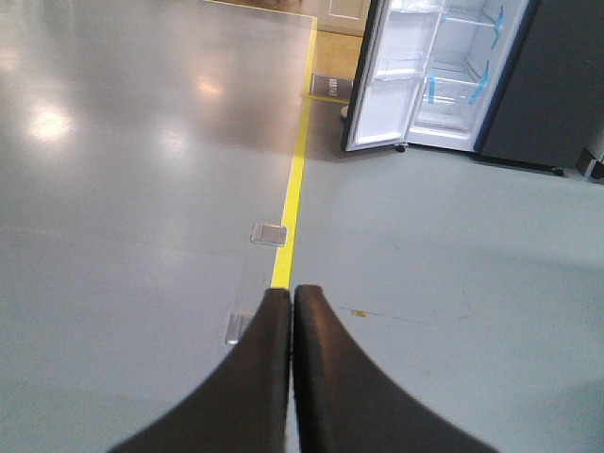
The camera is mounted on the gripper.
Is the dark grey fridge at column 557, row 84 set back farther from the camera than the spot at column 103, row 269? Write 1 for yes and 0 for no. 1
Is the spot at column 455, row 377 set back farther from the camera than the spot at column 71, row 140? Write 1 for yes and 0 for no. 0
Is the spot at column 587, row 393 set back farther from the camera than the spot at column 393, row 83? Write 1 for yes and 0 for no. 0
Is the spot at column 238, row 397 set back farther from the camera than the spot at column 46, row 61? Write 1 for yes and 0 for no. 0
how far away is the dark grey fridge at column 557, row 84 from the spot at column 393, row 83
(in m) 0.8m.
